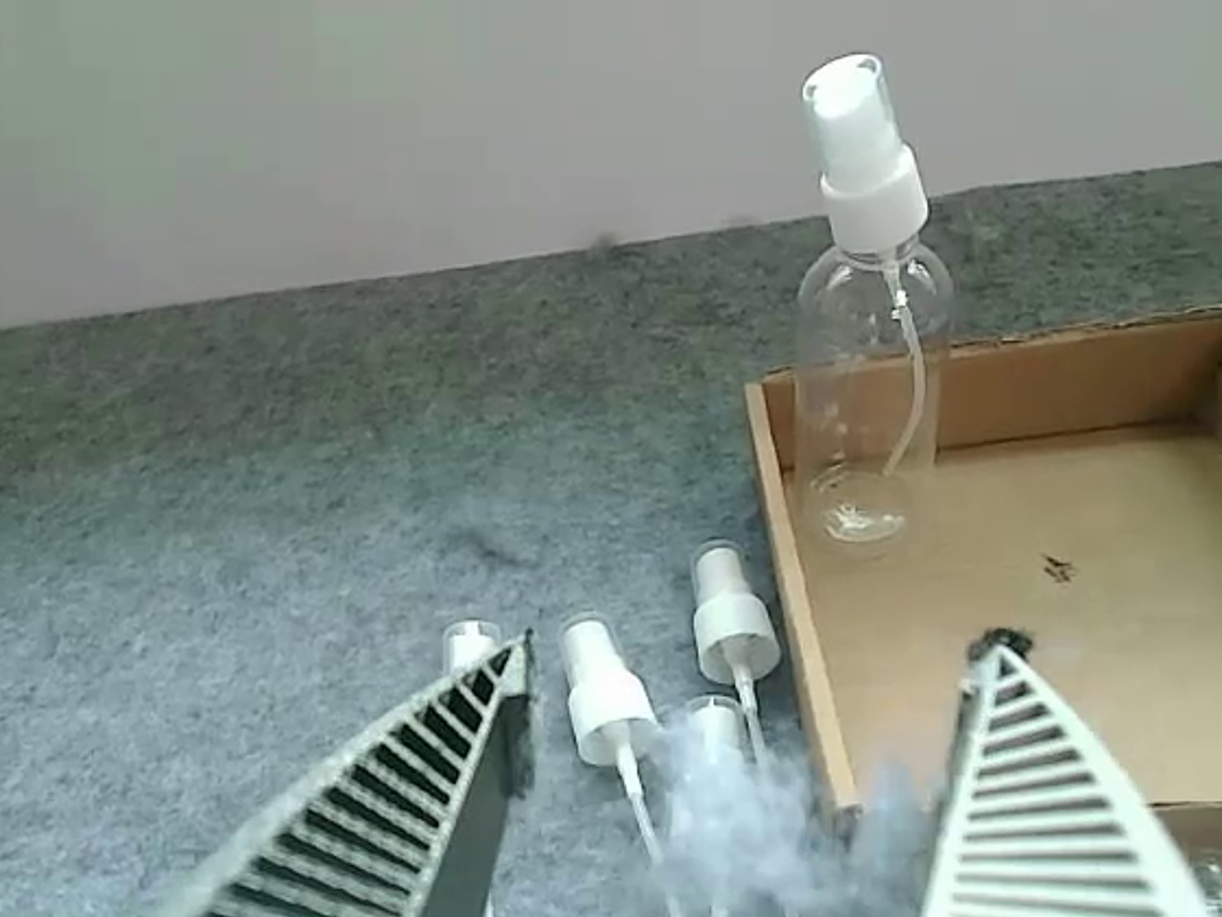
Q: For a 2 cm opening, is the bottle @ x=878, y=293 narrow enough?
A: Nope.
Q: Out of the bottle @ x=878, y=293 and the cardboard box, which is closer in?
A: bottle
